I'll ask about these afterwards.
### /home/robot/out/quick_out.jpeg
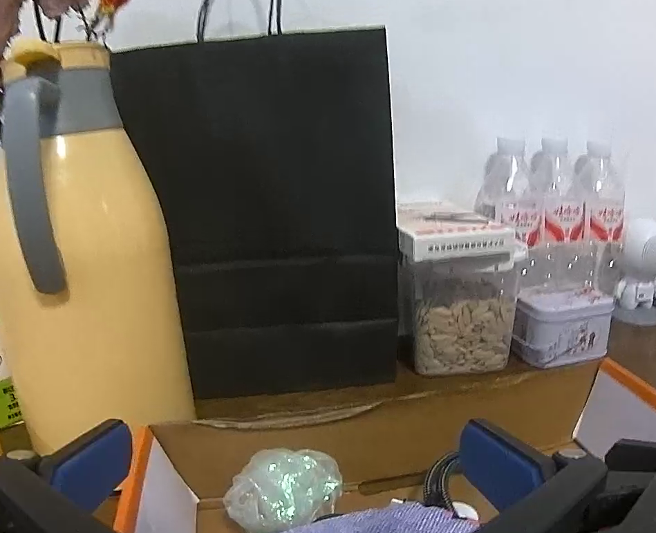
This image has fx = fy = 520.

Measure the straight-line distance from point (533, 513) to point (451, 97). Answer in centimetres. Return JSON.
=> {"answer_cm": 54.4}
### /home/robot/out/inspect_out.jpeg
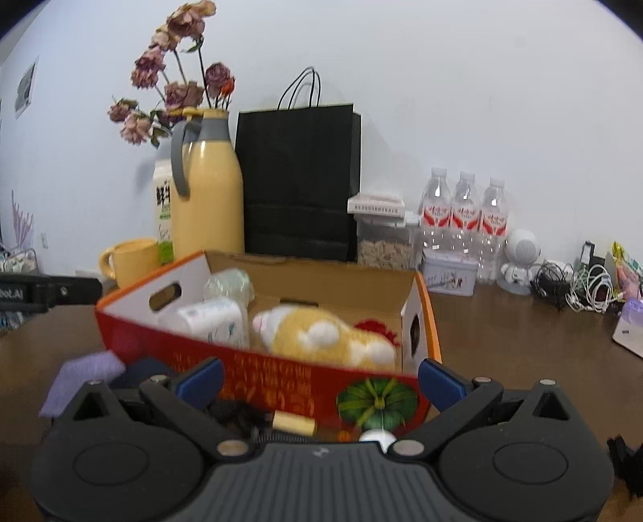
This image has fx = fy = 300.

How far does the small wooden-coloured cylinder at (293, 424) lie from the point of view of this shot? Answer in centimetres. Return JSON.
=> {"answer_cm": 20.2}
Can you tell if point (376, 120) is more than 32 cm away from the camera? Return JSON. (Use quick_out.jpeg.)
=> {"answer": true}
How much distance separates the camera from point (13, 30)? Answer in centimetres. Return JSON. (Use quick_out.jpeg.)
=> {"answer_cm": 32.3}
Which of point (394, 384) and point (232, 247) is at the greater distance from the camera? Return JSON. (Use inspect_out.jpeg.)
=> {"answer": "point (232, 247)"}
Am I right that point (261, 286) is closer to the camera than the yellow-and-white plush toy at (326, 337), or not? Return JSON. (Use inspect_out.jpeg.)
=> {"answer": false}
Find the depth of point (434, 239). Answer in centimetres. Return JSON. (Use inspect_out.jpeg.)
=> {"answer_cm": 56.1}
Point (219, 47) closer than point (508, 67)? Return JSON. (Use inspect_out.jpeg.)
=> {"answer": false}
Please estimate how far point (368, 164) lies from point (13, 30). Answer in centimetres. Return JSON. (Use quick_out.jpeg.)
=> {"answer_cm": 32.0}
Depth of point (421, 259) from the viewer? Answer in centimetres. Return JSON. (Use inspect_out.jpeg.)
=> {"answer_cm": 55.8}
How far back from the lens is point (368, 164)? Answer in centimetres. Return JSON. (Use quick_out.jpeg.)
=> {"answer_cm": 43.7}
